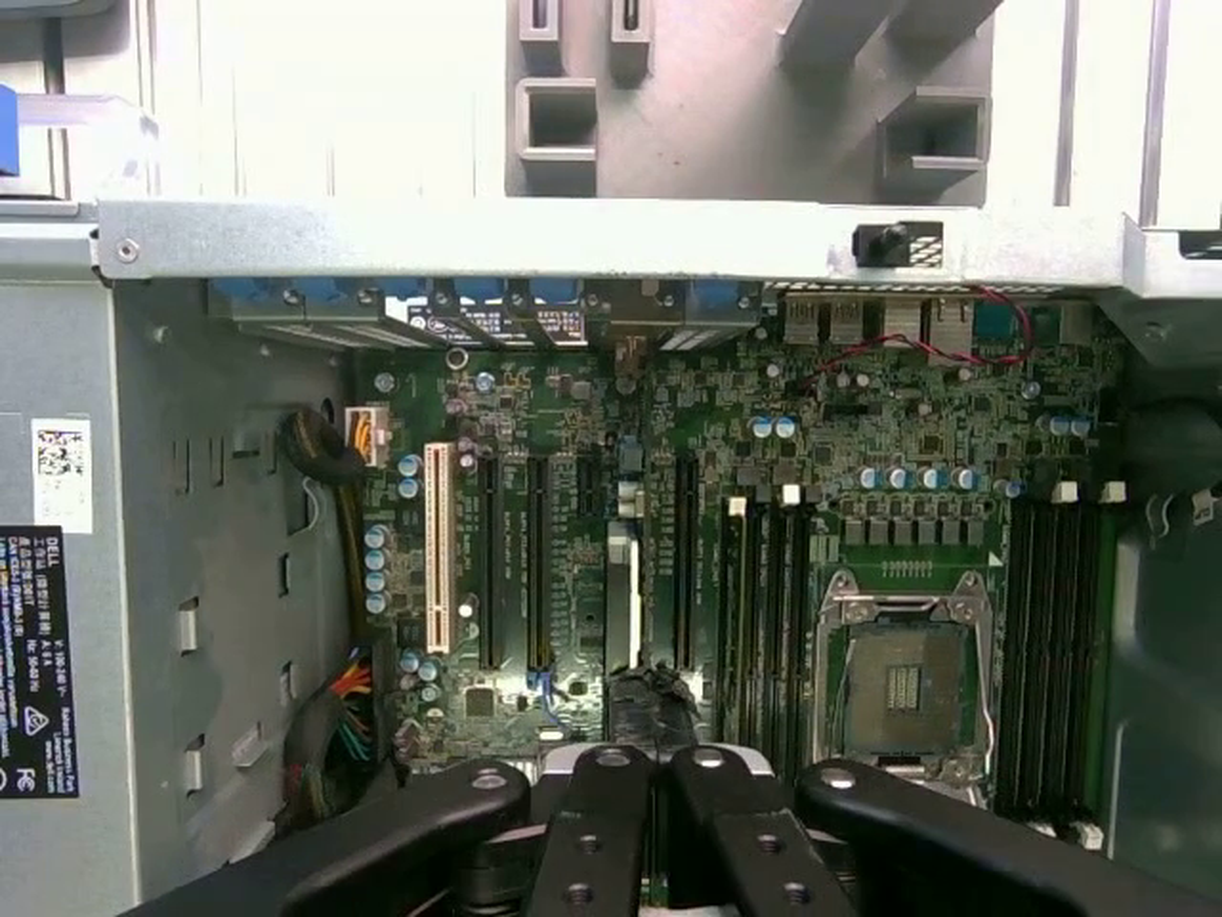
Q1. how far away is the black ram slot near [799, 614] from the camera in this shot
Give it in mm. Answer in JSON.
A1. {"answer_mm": 317}

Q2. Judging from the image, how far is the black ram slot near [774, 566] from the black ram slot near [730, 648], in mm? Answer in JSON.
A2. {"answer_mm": 40}

